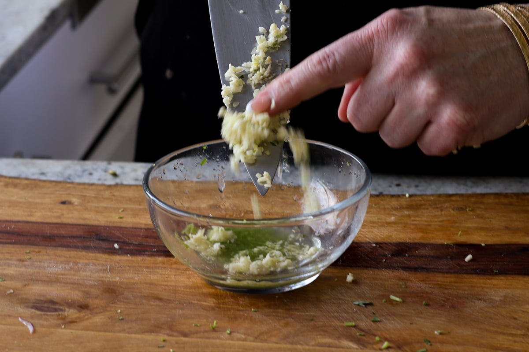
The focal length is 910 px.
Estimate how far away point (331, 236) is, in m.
0.579
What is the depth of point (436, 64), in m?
0.552
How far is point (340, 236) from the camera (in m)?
0.576
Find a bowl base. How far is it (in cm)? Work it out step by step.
Position in the image: (262, 288)
Opposite edges: (206, 282), (319, 275)
Apparent size = √((319 - 206)² + (282 - 275)²) = 113 px
True size ≈ 7.2 cm
Distance = focal length · true size / apparent size = 910 · 7.2 / 113 = 58.0 cm
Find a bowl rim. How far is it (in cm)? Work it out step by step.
Position in the image: (257, 221)
Opposite edges: (143, 189), (368, 192)
Apparent size = √((368 - 143)² + (192 - 189)²) = 225 px
True size ≈ 13.8 cm
Distance = focal length · true size / apparent size = 910 · 13.8 / 225 = 55.8 cm
